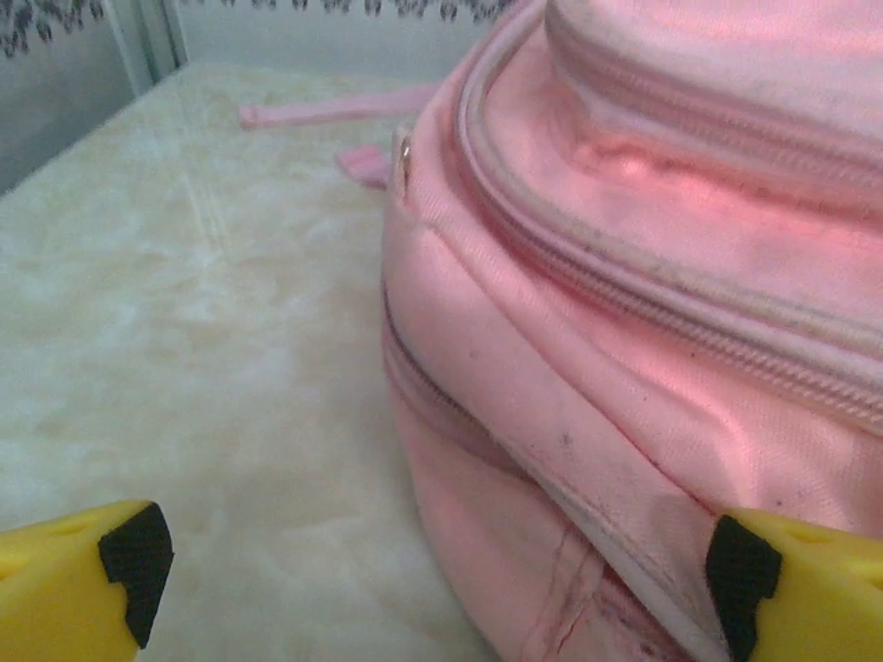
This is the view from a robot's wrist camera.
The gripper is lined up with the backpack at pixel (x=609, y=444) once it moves 0.03 meters to the right and 0.00 meters up.
